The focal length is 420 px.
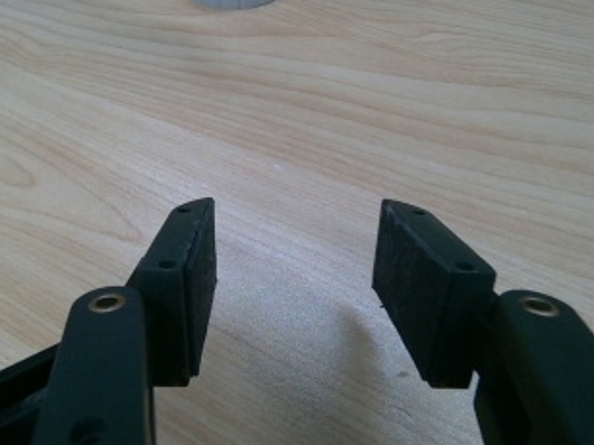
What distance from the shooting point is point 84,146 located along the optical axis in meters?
0.151

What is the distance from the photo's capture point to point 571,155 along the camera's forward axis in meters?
0.161

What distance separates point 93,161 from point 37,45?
0.088m

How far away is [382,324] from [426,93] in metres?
0.104

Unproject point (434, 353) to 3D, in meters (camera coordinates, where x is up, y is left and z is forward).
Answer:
(-0.024, -0.025, 0.079)

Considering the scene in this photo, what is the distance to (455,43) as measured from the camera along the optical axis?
0.200m

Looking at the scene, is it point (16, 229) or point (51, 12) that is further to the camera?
point (51, 12)

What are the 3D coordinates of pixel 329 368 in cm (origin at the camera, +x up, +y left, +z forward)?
(-3.8, -0.8, 11.0)

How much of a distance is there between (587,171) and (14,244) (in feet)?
0.642

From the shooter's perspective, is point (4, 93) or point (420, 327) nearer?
point (420, 327)

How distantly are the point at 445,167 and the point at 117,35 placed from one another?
0.160 m

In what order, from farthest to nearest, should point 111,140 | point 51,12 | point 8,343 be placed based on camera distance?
1. point 51,12
2. point 111,140
3. point 8,343

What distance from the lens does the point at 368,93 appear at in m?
0.176

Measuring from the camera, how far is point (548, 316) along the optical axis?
67 millimetres

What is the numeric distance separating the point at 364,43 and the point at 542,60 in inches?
3.08

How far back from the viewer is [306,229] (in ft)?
0.444

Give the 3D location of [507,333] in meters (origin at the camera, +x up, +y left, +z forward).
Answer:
(-0.017, -0.032, 0.066)

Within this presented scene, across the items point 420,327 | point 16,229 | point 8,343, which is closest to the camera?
point 420,327

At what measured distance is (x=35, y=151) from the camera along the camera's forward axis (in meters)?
0.149

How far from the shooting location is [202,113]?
0.165m

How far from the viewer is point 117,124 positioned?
0.159 m

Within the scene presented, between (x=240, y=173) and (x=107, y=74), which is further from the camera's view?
(x=107, y=74)

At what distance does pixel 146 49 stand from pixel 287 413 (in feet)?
0.547
